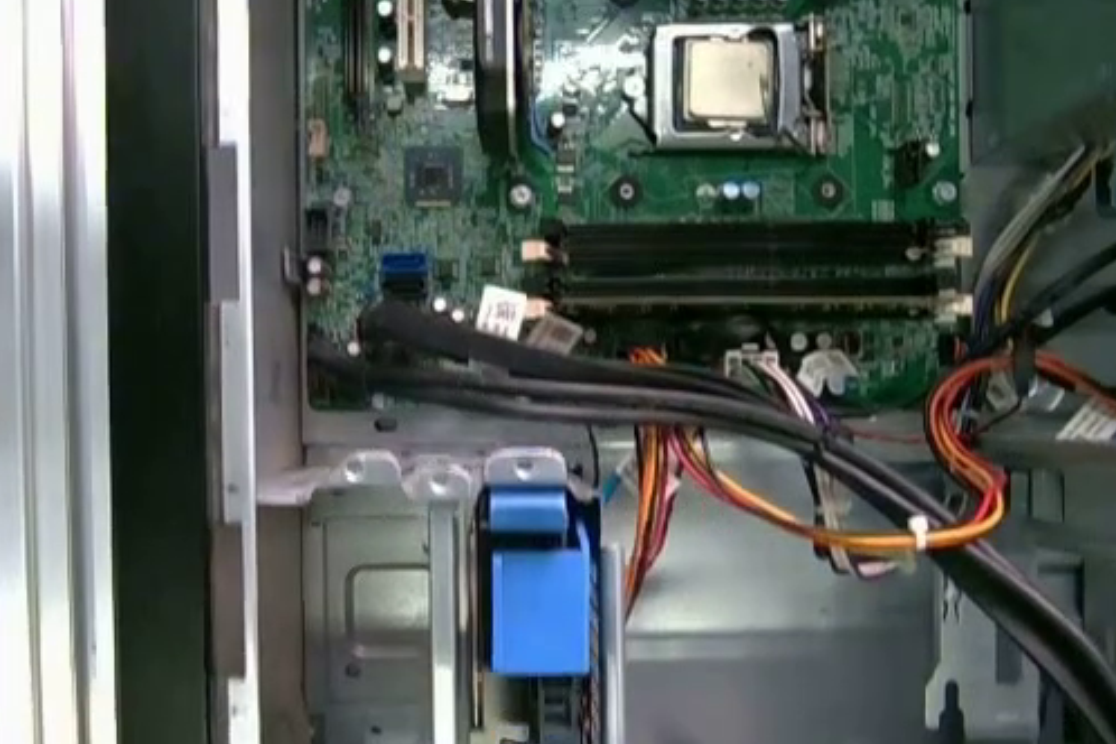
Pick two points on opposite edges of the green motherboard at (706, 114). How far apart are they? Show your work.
Physical size ≈ 24.4 cm
Opposite edges: (303, 114), (960, 114)
Apparent size = 960 − 303 = 657 px
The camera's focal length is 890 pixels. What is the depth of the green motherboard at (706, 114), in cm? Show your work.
Depth = focal length × physical size ÷ apparent size = 890 × 24.4 ÷ 657 = 33.1 cm
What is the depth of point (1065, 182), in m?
0.311
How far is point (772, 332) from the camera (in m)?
0.316
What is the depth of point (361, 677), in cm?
34.1
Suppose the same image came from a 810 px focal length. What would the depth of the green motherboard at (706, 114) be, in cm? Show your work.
Depth = focal length × physical size ÷ apparent size = 810 × 24.4 ÷ 657 = 30.1 cm
